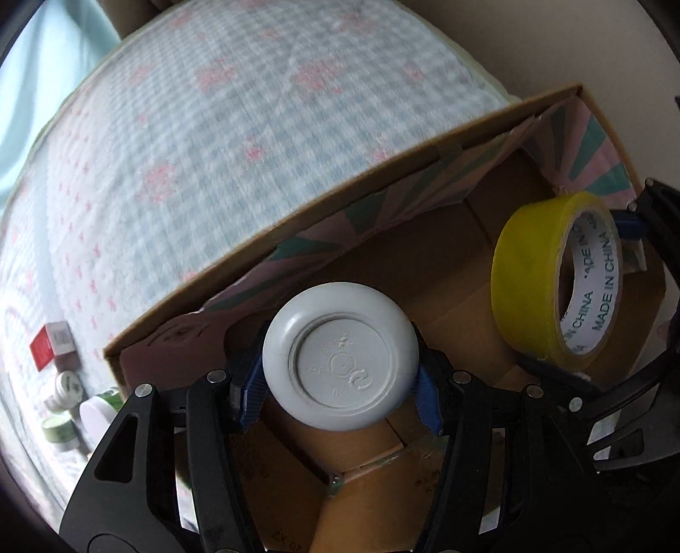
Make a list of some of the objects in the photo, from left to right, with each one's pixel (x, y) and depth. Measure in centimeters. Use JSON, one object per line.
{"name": "white bottle", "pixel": [336, 356], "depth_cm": 8.9}
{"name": "brown cardboard box", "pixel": [460, 329], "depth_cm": 17.3}

